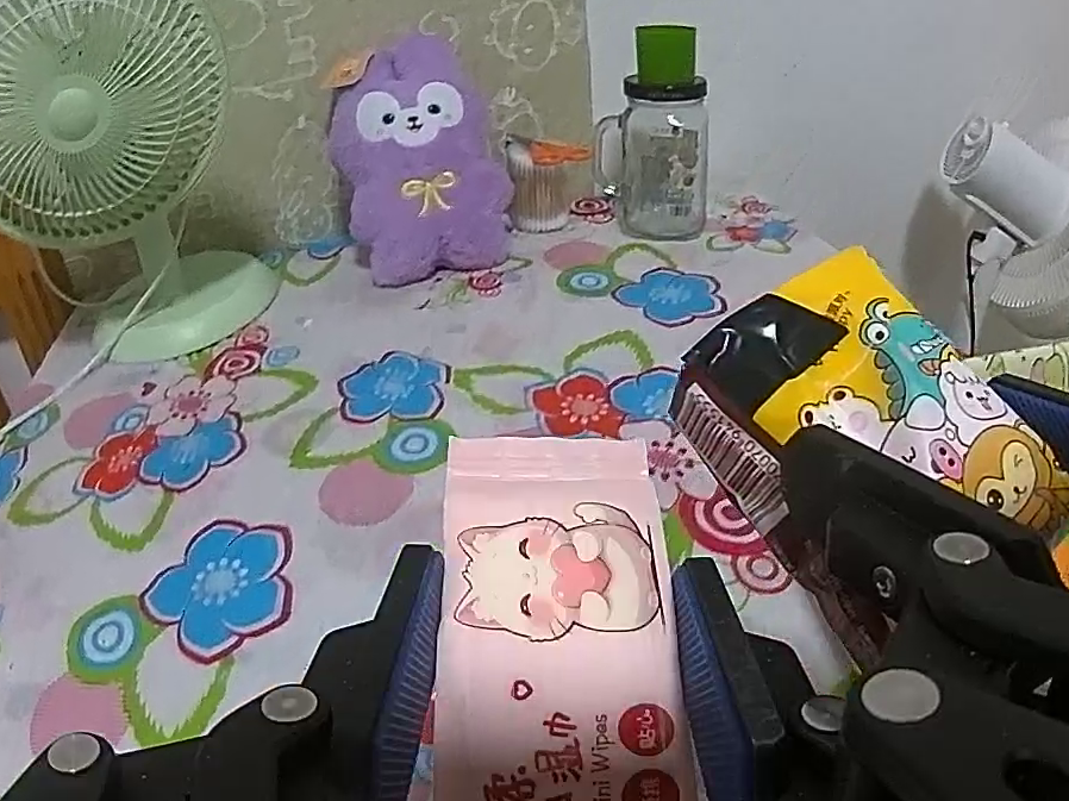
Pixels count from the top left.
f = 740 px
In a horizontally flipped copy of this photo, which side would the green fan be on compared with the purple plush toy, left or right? right
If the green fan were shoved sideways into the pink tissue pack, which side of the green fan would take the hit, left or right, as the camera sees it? right
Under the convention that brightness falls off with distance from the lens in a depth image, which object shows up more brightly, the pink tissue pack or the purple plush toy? the pink tissue pack
